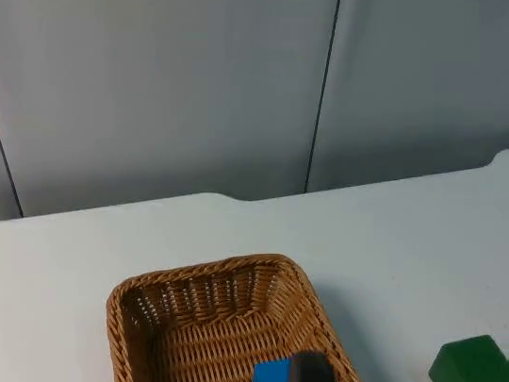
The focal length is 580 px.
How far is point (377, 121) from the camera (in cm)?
79.0
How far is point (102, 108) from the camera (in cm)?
69.4
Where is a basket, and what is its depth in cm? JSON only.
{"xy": [208, 270], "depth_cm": 58.0}
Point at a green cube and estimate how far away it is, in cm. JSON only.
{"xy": [471, 373], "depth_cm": 51.2}
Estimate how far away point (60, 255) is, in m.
0.681
